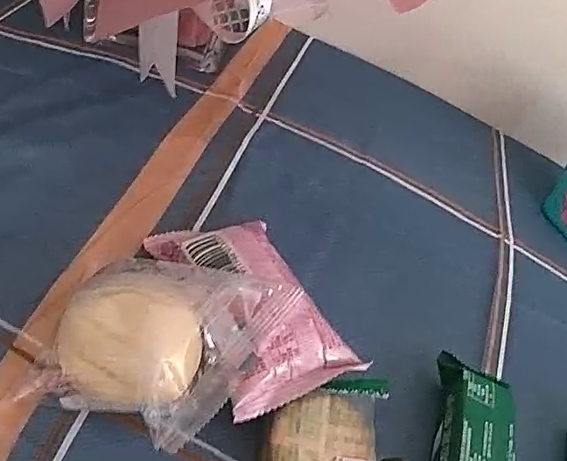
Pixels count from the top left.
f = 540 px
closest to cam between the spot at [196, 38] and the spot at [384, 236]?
the spot at [384, 236]

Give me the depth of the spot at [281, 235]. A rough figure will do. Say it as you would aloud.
thirty-one centimetres

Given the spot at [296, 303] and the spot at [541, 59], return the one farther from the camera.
the spot at [541, 59]

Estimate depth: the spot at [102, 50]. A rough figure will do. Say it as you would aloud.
thirty-eight centimetres

